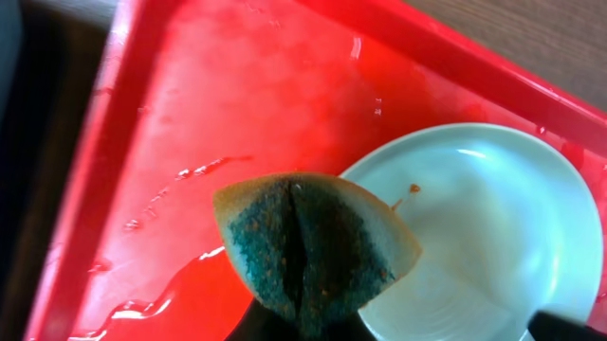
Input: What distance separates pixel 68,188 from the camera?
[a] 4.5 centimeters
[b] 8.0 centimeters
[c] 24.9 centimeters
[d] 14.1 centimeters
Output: d
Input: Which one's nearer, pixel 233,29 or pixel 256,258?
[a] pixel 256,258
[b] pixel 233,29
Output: a
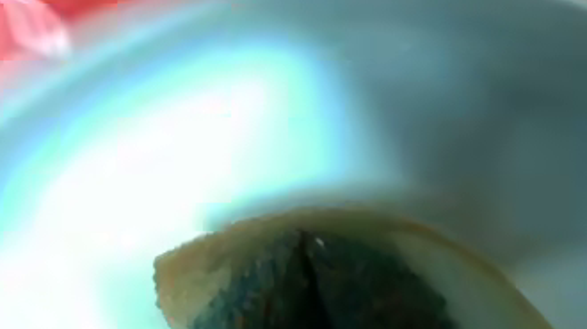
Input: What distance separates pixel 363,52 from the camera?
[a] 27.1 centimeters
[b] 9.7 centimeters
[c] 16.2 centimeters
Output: b
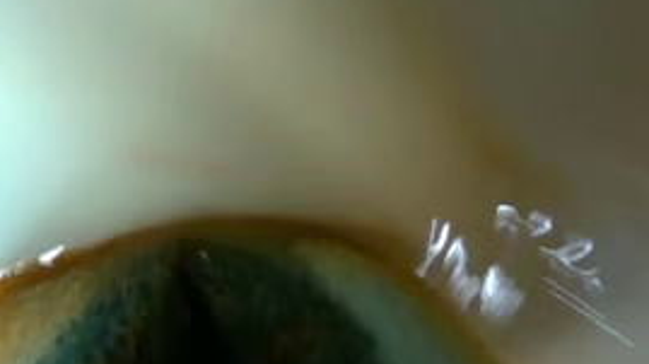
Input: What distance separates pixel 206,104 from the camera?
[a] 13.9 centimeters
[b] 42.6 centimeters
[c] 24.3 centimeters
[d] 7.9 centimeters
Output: d
